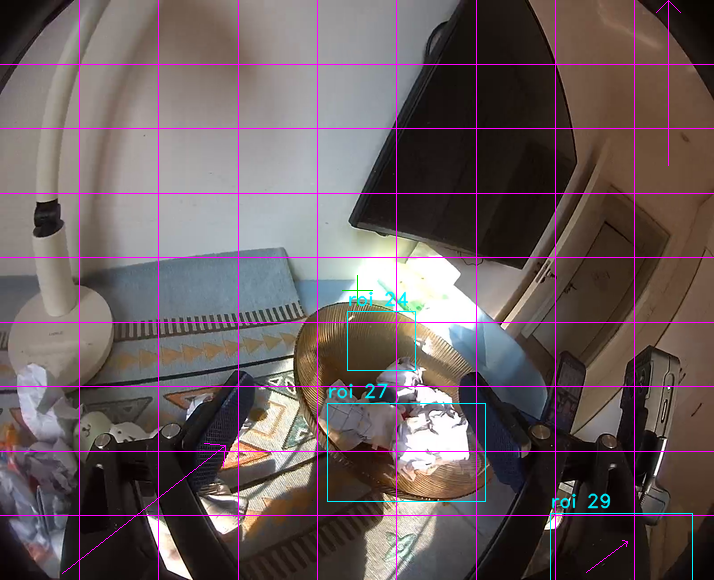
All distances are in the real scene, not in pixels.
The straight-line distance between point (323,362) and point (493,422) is 25.1 cm.
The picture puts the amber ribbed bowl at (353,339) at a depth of 36.1 cm.
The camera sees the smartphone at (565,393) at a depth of 31.3 cm.
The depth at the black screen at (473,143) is 35.5 cm.
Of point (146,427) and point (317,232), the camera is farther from point (317,232).
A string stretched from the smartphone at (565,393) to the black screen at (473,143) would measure 41.9 cm.
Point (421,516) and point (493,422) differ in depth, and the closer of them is point (493,422).
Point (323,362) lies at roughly 31.1 cm from the camera.
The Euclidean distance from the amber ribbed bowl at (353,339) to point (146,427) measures 27.1 cm.
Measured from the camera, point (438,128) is 30.2 cm away.
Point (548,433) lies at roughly 6.2 cm from the camera.
